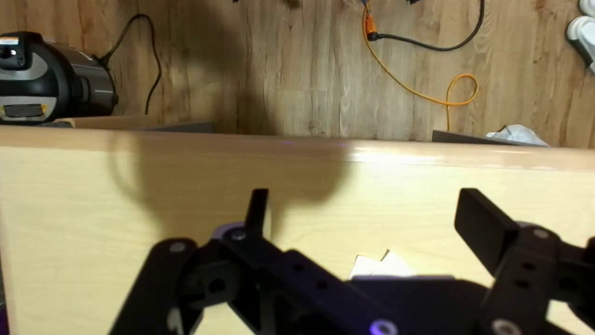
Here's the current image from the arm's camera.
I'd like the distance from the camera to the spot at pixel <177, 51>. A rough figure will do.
1.19 m
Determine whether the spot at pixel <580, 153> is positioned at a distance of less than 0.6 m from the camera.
Yep
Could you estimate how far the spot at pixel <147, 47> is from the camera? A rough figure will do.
1.20 m
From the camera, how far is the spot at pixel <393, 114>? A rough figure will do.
1.19 m
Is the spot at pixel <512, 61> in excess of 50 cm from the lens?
Yep
